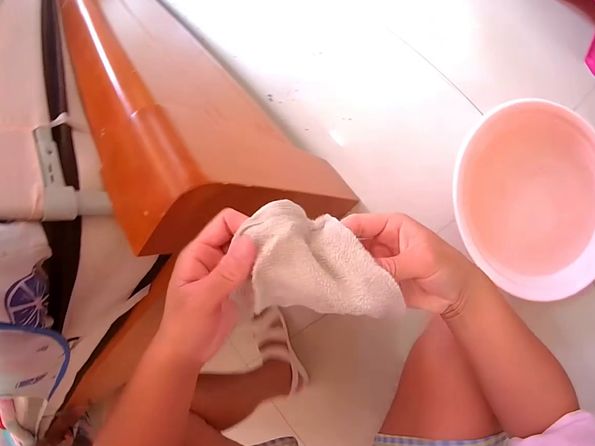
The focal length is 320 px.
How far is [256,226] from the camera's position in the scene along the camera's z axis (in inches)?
8.20

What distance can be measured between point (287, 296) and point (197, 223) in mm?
98

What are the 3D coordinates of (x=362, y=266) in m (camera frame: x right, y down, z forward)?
(0.045, 0.029, 0.213)

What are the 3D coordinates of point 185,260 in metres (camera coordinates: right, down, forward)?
(-0.079, 0.026, 0.214)

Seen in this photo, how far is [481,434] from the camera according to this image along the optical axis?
0.838 ft

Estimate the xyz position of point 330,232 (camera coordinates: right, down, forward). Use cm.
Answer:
(2.3, 0.7, 22.5)

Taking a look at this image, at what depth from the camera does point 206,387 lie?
430 millimetres

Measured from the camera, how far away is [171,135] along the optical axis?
0.274 meters

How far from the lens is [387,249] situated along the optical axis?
256 mm

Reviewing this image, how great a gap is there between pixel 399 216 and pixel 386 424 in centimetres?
30.6

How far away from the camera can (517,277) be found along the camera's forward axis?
0.441m

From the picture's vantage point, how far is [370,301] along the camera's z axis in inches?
8.01

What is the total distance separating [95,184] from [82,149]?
0.184 feet

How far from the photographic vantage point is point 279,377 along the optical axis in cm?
61.0

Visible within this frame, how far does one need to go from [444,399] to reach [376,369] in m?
0.473

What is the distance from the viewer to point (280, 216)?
0.690 ft
